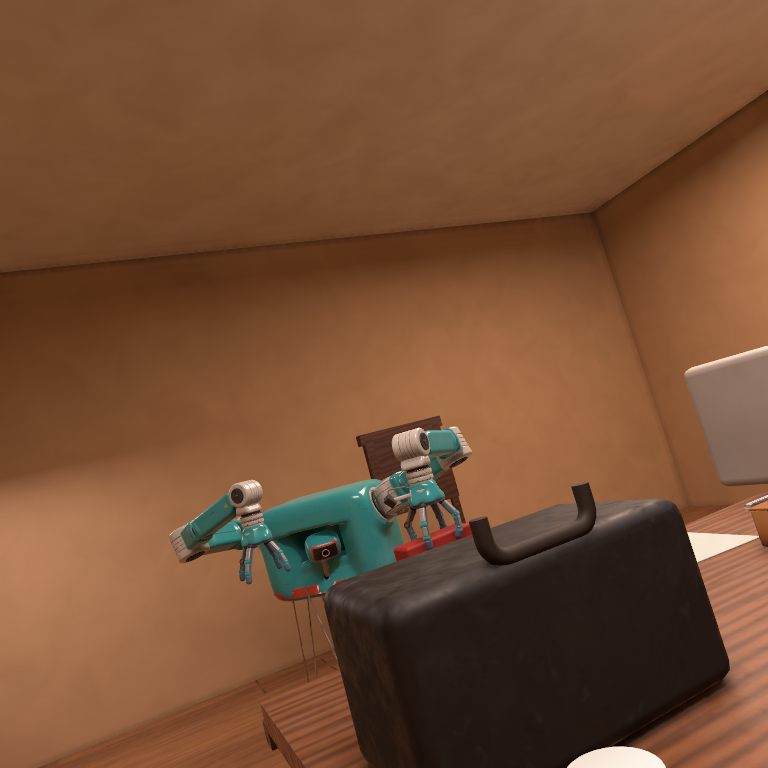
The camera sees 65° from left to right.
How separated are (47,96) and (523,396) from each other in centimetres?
414.6

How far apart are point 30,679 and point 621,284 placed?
5853 millimetres

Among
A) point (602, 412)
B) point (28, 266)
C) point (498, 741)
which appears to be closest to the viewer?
point (498, 741)

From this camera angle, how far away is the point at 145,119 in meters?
2.94

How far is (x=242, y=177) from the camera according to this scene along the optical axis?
12.195ft

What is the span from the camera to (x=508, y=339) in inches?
217.29

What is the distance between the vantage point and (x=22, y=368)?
4008 mm

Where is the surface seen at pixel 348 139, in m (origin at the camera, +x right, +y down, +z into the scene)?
(-0.212, -1.462, 3.616)

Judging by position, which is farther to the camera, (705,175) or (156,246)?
(705,175)

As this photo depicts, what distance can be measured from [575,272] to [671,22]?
2828 millimetres

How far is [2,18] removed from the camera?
2187mm

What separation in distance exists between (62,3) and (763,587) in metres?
2.81

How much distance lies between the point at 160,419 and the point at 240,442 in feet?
1.90

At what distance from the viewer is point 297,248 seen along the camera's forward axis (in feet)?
16.19

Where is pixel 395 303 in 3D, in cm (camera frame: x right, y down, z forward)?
(9.8, -68.7, 516.3)

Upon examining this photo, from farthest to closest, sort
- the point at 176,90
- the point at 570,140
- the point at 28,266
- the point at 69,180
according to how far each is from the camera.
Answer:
the point at 570,140 > the point at 28,266 > the point at 69,180 > the point at 176,90

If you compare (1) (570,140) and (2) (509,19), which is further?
(1) (570,140)

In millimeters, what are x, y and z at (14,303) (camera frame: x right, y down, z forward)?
(-2490, -542, 4074)

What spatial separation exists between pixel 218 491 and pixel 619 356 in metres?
4.02

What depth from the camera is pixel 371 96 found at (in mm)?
3254

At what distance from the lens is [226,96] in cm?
293.7

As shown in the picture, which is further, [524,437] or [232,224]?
[524,437]

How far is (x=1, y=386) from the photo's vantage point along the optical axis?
3940 millimetres
